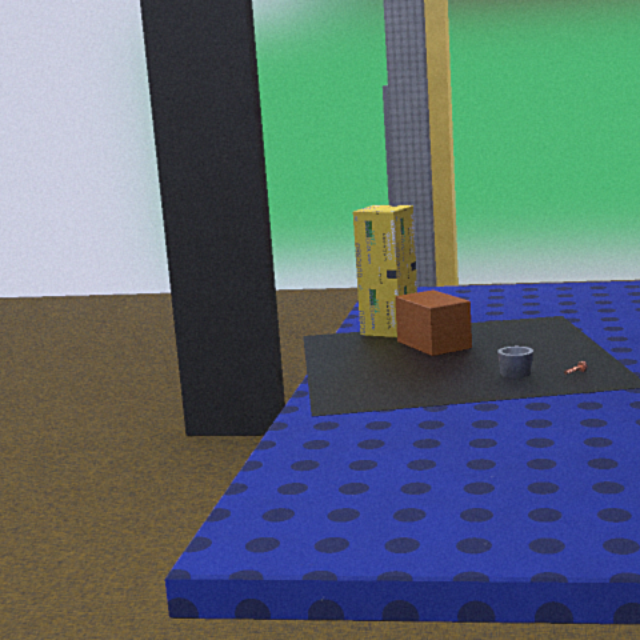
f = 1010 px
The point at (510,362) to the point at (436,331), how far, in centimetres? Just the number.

11.6

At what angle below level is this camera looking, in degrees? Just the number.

13

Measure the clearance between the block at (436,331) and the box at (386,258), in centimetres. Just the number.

1.3

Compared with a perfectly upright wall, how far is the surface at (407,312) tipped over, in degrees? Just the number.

0

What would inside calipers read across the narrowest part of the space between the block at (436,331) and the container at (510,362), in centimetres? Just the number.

8.8

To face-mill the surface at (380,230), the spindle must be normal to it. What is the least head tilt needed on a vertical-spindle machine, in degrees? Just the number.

90

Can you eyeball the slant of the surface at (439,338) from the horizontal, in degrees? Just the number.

90

